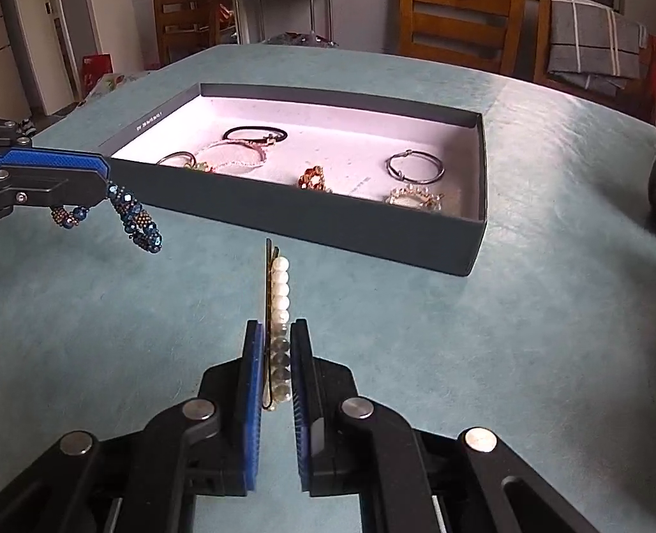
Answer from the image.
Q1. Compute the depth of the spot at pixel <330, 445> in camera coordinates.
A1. 76 millimetres

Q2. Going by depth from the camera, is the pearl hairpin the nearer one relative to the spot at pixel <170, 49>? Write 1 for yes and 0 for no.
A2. 1

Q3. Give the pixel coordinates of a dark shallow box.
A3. <309, 228>

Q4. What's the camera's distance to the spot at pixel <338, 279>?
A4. 226 millimetres

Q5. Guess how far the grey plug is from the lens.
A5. I can't answer that: there isn't a grey plug in the photo.

